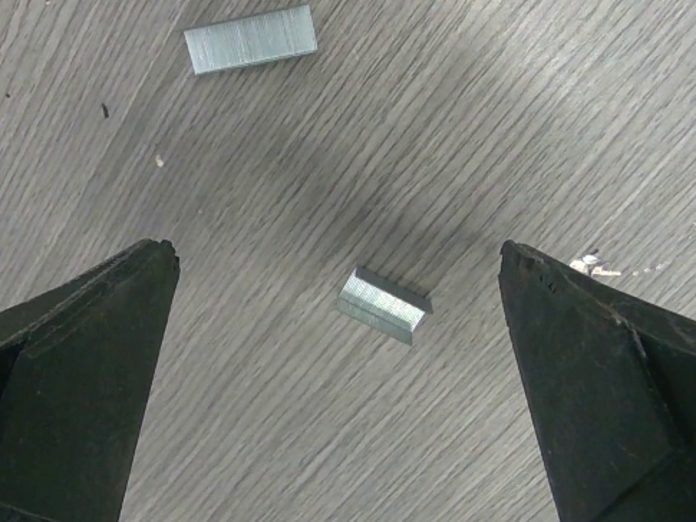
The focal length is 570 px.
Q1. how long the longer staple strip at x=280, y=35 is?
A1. Approximately 0.034 m

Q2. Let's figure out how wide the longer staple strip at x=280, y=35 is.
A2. Approximately 0.012 m

